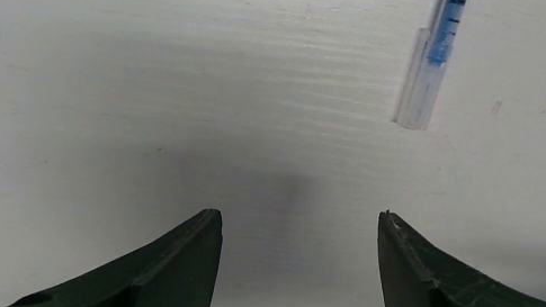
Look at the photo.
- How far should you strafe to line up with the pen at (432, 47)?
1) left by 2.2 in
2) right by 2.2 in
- 2) right by 2.2 in
